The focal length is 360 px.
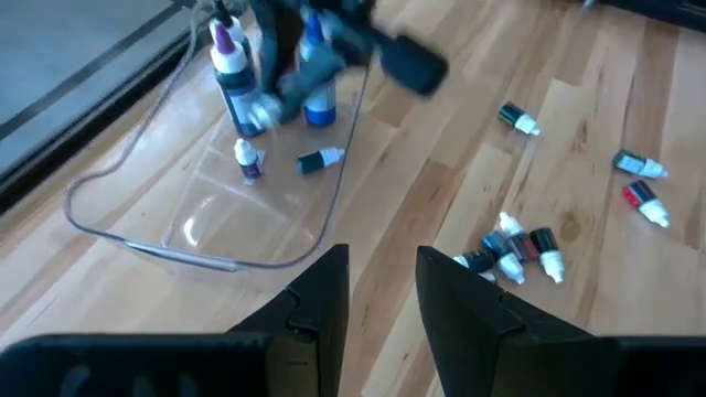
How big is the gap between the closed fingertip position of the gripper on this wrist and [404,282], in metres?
0.21

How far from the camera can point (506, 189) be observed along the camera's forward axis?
36.3 cm

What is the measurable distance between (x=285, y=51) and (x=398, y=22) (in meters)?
0.30

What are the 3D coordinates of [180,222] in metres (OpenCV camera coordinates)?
(-0.165, 0.019, 0.336)

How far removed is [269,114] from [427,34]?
1.021 feet

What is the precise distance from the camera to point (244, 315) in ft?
0.97

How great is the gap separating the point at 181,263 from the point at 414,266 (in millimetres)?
207

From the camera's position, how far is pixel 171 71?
1.424 ft

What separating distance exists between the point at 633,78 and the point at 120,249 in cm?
61.6

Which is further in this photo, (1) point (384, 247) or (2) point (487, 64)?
(2) point (487, 64)

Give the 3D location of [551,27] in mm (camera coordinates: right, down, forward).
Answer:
(277, -247, 501)

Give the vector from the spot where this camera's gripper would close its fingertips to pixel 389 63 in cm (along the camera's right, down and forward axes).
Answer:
(1.0, -10.1, 10.1)

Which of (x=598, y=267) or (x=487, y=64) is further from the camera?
(x=487, y=64)

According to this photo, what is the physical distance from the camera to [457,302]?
2.95 inches

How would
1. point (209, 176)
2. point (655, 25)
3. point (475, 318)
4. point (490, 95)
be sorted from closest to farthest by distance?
point (475, 318) < point (209, 176) < point (490, 95) < point (655, 25)

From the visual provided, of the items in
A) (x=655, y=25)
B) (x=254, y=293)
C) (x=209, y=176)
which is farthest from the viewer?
(x=655, y=25)

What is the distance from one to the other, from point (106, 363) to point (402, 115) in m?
0.40

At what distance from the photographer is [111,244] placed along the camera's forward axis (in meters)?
0.32

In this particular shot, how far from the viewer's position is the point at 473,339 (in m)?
0.07

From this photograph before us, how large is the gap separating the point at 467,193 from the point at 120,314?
1.081 feet

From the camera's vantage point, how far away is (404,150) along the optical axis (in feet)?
1.26

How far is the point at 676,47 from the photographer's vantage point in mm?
485

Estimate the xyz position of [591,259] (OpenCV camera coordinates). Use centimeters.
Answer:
(21.8, 5.4, 32.7)

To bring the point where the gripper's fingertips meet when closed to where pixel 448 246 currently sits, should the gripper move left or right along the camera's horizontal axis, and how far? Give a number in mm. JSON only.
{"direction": "right", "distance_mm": 76}

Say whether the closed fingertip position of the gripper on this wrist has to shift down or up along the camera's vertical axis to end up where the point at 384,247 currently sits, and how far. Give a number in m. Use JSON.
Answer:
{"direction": "down", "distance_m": 0.023}

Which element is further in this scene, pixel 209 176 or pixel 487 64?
pixel 487 64

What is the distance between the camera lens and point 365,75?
44.1 cm
